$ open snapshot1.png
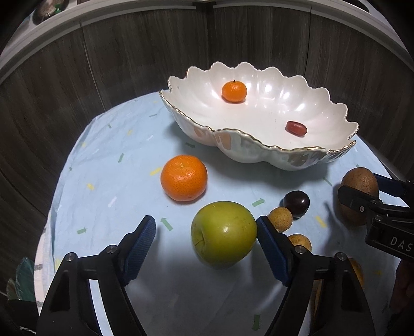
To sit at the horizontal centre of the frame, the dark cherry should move left.
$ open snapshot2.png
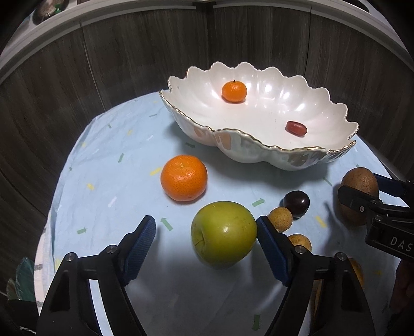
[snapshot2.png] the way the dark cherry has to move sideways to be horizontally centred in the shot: left.
